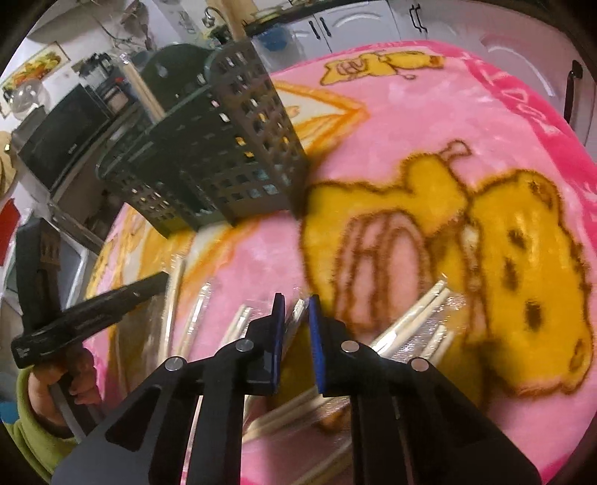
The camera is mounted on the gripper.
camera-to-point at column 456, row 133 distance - 5.5 inches
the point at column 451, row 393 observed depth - 1.8 inches
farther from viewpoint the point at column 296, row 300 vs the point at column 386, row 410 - the point at column 296, row 300
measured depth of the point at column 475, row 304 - 3.4 inches
